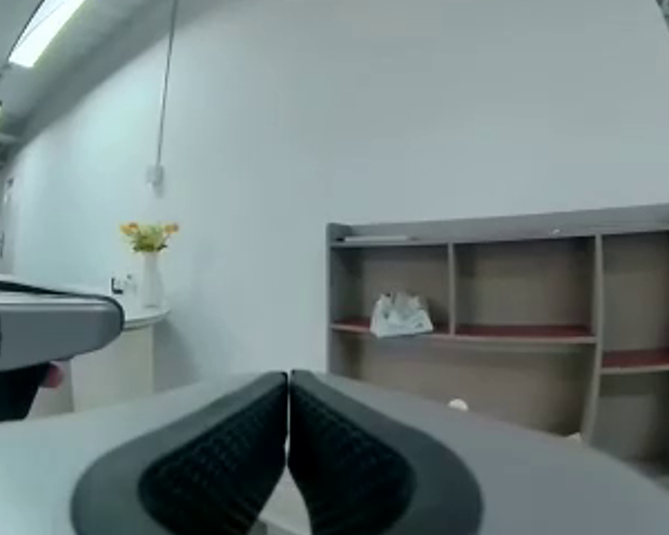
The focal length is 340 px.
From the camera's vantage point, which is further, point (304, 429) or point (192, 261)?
point (192, 261)

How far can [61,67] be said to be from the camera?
2.145 m

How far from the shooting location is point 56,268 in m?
2.143

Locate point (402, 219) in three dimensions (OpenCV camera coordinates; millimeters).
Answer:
(187, -128, 913)

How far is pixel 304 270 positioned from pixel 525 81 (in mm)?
832

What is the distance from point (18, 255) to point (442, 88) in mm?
4255

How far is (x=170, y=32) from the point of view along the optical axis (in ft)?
4.744

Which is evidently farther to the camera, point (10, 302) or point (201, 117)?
point (201, 117)

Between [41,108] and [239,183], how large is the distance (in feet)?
11.407

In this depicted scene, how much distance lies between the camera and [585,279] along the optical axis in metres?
0.706

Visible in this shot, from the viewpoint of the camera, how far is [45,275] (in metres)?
2.288

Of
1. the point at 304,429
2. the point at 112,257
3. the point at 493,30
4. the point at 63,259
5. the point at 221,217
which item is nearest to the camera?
the point at 304,429

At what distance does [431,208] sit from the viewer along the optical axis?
0.875 meters

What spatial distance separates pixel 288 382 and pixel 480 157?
2.815 ft

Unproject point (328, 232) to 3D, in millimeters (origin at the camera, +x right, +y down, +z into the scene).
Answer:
(-14, -89, 870)

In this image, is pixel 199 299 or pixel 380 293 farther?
pixel 199 299

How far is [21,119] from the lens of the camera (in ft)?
9.764

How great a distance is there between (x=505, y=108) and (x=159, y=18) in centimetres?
198.5

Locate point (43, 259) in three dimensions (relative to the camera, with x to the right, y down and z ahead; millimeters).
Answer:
(-2496, 19, 2321)

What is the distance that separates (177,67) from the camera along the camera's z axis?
1.400 metres

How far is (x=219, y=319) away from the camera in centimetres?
125.2

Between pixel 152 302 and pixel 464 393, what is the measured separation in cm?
105.1

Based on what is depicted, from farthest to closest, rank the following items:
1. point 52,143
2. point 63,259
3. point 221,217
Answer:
1. point 52,143
2. point 63,259
3. point 221,217
